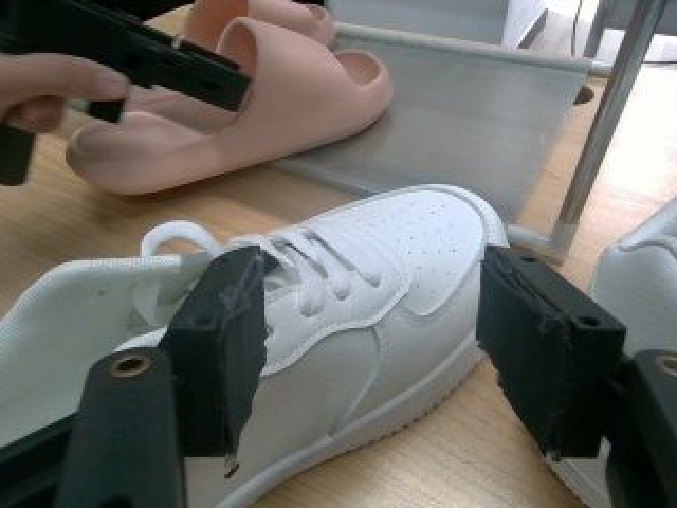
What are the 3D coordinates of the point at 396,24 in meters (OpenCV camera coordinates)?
(0.223, -0.882, 1.760)

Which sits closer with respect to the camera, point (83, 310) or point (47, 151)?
point (83, 310)

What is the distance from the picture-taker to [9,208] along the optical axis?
13.03 inches

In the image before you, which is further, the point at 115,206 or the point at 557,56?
the point at 557,56

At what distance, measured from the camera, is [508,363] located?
0.296ft

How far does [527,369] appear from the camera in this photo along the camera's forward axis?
0.275ft

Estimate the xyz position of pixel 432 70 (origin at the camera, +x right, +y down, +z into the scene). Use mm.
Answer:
(90, -175, 440)

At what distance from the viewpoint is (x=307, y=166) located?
1.101 feet

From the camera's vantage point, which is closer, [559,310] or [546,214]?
[559,310]

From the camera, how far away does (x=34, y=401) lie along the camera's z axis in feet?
0.51

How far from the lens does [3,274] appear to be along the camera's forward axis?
0.925ft

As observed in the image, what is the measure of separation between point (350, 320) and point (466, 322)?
60mm

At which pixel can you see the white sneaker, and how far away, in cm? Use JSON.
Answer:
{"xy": [362, 286], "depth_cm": 16.0}

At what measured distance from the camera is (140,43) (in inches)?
9.25

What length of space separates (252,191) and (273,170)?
27 mm

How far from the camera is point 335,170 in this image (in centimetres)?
33.3

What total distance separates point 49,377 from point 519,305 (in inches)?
5.86

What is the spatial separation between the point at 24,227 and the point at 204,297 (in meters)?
0.30
